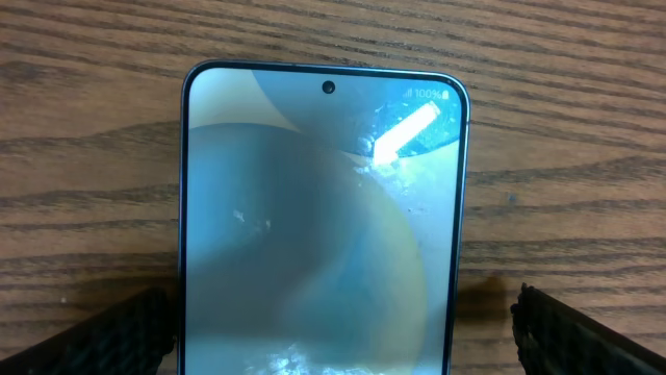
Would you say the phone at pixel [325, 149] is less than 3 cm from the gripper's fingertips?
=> No
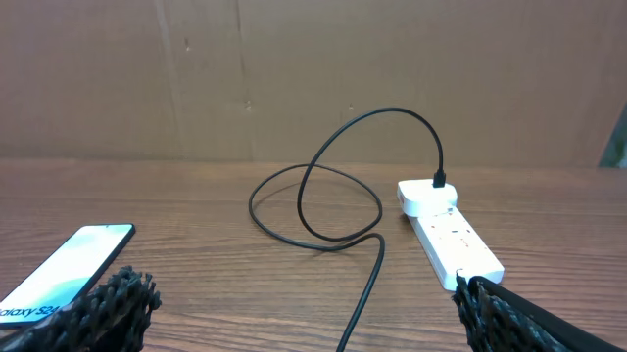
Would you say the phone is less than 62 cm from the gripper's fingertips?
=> Yes
